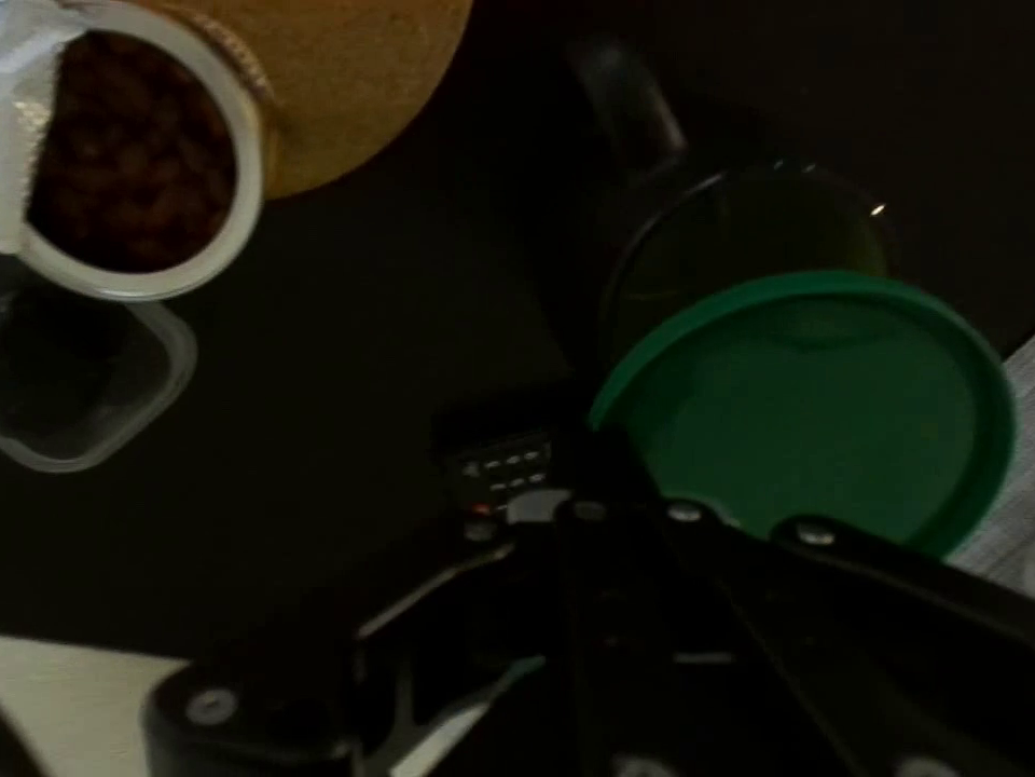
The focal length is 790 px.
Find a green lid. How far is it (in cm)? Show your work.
Position in the image: (809, 400)
Edge pixels: (606, 382), (1014, 427)
Span in pixels = sqrt((1014 - 606)^2 + (427 - 382)^2) = 410 px
Actual span ≈ 9.1 cm
Depth = focal length * actual span / span in pixels = 790 * 9.1 / 410 = 17.5 cm
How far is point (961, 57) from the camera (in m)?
0.30
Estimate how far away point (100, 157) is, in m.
0.26
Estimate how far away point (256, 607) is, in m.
0.41
